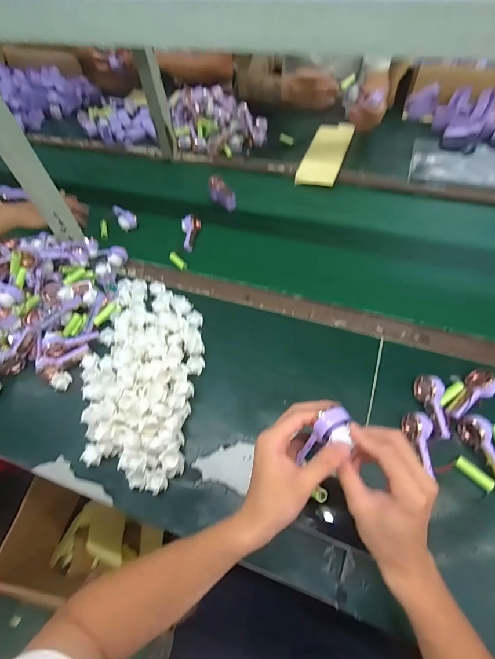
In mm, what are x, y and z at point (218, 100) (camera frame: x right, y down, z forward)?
(-83, -663, 973)

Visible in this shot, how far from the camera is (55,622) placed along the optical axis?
0.336 meters

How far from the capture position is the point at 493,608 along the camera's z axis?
0.395 metres

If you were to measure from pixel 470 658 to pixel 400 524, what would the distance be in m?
0.138

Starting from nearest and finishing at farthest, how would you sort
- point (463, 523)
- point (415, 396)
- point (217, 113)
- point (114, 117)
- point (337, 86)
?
1. point (463, 523)
2. point (415, 396)
3. point (337, 86)
4. point (217, 113)
5. point (114, 117)

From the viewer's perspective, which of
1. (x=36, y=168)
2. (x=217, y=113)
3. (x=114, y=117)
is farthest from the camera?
(x=114, y=117)

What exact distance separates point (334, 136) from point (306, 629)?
110.2cm

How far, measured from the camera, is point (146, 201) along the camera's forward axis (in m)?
0.919

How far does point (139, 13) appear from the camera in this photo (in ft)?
2.797

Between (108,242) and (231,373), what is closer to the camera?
(231,373)

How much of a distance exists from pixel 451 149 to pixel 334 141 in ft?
1.013

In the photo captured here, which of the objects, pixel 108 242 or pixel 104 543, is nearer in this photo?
pixel 108 242

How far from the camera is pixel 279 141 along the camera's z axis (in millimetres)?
964

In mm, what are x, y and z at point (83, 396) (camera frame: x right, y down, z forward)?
(-274, 112, 563)

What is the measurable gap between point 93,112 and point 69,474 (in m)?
1.124

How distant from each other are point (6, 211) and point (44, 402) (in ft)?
1.394

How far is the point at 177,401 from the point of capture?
0.525 m

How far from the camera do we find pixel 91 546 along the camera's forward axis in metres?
0.968

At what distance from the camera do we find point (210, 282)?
70.9 cm

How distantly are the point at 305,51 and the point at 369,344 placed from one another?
989mm

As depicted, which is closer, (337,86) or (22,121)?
(337,86)

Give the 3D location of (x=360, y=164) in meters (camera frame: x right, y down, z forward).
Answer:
(0.301, -0.442, 0.898)

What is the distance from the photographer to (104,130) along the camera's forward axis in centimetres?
103.4
